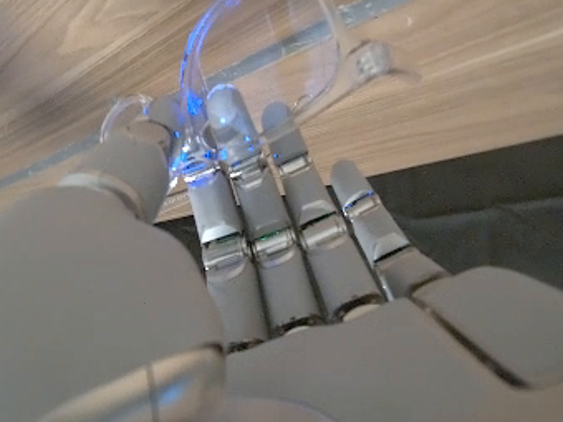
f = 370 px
1. Depth reading at the surface at <442, 194>? Answer in inches. Round it.
around 19 in
2. Distance of the surface at <534, 98> from the lens? Answer in inches. Round it.
around 15 in
3. How far apart, point to point, are the surface at <86, 22> and the surface at <534, 98>? Answer in inches. Round it.
around 16 in
4. Distance of the surface at <436, 167> from the lens? Answer in inches. Round it.
around 19 in
5. Need to know the nearer one: the surface at <348, 131> or the surface at <380, 93>.
the surface at <380, 93>
